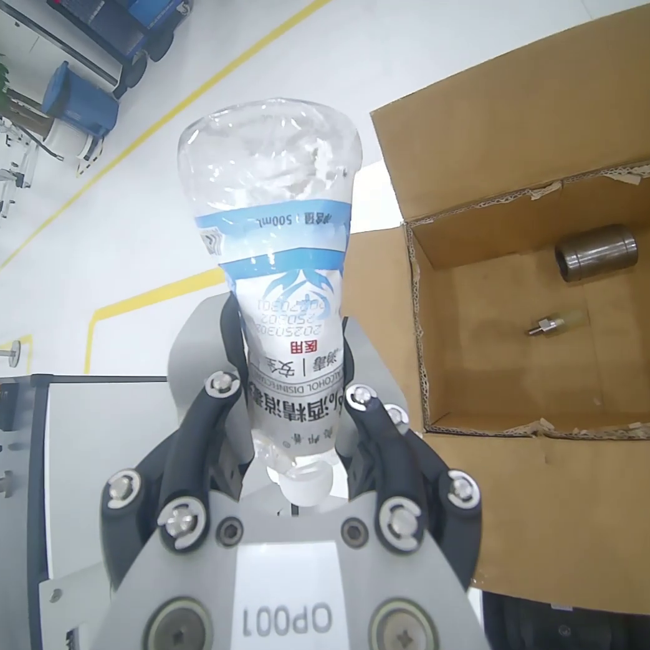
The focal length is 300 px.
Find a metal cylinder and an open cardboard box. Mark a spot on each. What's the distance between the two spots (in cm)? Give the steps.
Metal cylinder: pixel (597, 252), depth ~ 32.0 cm
Open cardboard box: pixel (543, 480), depth ~ 23.3 cm
Offset across the image ~ 25.4 cm
Depth offset = 32.0 - 23.3 = 8.7 cm
Distance = sqrt(offset across the image**2 + depth offset**2) = sqrt(25.4**2 + 8.7**2) = 26.8 cm
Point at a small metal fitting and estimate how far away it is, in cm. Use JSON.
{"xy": [553, 324], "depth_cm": 35.6}
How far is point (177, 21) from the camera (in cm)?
253.2
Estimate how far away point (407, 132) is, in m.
0.276
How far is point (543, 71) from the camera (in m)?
0.213
